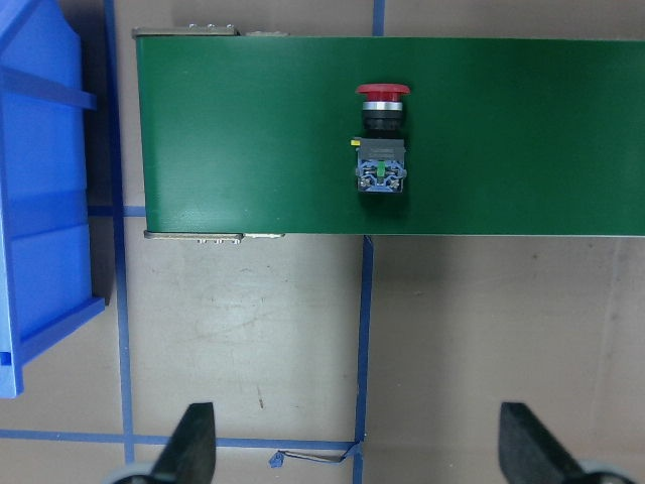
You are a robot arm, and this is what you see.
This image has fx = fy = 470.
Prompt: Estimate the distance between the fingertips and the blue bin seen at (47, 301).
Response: 32.5 centimetres, roughly.

